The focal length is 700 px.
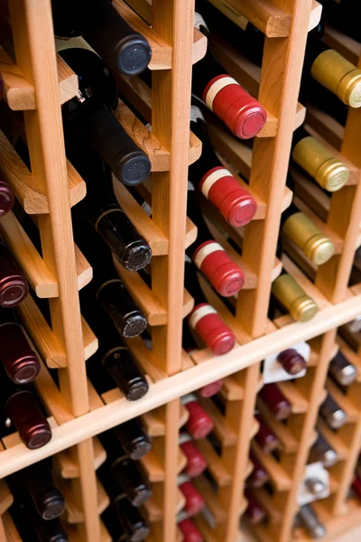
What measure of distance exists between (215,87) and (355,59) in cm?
25

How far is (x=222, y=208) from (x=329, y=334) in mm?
339

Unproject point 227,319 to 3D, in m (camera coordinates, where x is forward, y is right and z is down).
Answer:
(0.95, 0.06, 0.07)

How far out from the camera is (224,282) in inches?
31.8

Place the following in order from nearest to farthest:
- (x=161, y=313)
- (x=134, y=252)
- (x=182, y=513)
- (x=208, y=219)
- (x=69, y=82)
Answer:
1. (x=69, y=82)
2. (x=134, y=252)
3. (x=161, y=313)
4. (x=208, y=219)
5. (x=182, y=513)

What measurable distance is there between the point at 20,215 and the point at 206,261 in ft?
0.73

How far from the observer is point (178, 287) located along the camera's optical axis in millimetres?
807

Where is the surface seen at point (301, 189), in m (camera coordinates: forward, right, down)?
(0.98, 0.17, -0.11)

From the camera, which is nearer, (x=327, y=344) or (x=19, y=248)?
(x=19, y=248)

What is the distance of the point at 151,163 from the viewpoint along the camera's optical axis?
655 mm

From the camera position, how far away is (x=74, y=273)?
70 cm

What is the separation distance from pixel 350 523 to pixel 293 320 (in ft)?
1.98

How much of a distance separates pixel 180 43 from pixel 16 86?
15 cm

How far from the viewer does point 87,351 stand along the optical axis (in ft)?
2.57

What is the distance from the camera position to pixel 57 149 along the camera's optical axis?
60cm

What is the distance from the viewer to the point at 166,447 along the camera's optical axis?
972 mm

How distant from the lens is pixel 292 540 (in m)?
1.35

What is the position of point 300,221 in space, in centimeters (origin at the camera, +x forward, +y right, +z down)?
(89, 15, -6)

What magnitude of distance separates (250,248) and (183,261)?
0.12 metres

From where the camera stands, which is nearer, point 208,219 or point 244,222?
point 244,222

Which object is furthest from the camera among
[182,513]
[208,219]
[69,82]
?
[182,513]

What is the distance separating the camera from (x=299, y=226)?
883 mm

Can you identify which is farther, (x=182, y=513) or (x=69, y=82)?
(x=182, y=513)
